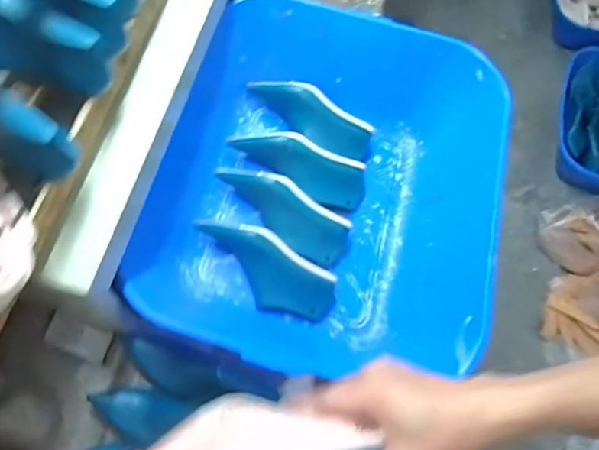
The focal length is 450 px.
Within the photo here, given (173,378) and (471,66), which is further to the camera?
(471,66)

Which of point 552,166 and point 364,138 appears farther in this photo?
point 552,166

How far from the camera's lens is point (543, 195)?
167.7 cm

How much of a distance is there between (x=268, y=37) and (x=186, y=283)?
469 millimetres

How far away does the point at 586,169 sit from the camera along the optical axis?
5.311 feet

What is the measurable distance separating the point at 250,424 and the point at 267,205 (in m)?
0.445

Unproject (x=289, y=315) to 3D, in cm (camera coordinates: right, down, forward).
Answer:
(-2.1, 14.9, 73.2)

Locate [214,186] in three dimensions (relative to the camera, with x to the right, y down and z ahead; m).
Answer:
(-0.154, -0.067, 0.778)

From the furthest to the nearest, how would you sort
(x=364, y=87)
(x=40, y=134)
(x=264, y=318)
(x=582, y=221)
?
1. (x=582, y=221)
2. (x=364, y=87)
3. (x=264, y=318)
4. (x=40, y=134)

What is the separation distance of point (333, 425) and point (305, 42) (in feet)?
2.266

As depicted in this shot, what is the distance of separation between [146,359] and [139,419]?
0.279 ft

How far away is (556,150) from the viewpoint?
1.651m

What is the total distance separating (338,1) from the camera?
1.038m

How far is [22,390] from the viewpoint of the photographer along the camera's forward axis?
58.7 centimetres

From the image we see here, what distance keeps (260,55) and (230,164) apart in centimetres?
21.3

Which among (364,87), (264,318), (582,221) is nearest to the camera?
(264,318)

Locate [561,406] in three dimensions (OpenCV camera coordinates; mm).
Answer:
(194, 138, 371)

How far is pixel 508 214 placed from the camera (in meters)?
1.534

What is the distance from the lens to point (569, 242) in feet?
5.037

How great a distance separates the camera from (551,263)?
1.555 m

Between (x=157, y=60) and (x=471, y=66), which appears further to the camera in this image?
(x=471, y=66)

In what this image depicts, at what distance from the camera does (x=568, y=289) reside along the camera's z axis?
154.2cm

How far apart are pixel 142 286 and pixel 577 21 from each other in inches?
72.77
